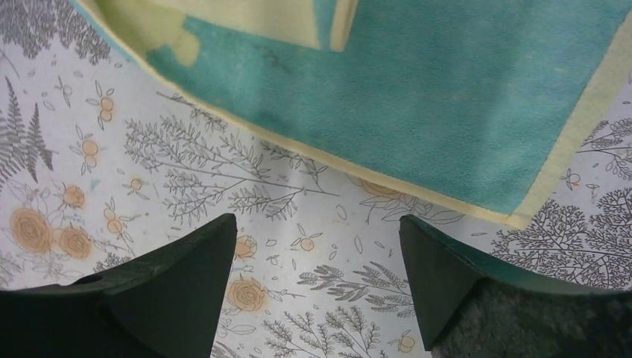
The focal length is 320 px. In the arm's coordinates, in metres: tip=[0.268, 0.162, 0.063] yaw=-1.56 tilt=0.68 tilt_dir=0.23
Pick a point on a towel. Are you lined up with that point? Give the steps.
Towel: at (451, 100)
Where the gripper would land if lowered straight down: (334, 188)
Gap right in the picture ≈ 0.067 m
Gap up in the picture ≈ 0.055 m
Picture right, in the arm's axes = (cos(yaw), sin(yaw)) = (cos(-1.56), sin(-1.56)) = (0.011, -1.000)
Picture up, in the arm's axes = (-sin(yaw), cos(yaw)) = (1.000, 0.011)
Move = gap right × picture right + gap up × picture up = 0.067 × (0.011, -1.000) + 0.055 × (1.000, 0.011) = (0.056, -0.066) m
New position = tip + move = (0.268, 0.162) + (0.056, -0.066) = (0.324, 0.096) m
Distance to move = √(0.056² + (-0.066)²) = 0.087 m
Lined up (within 0.02 m)? 0.087 ≥ 0.02, so no
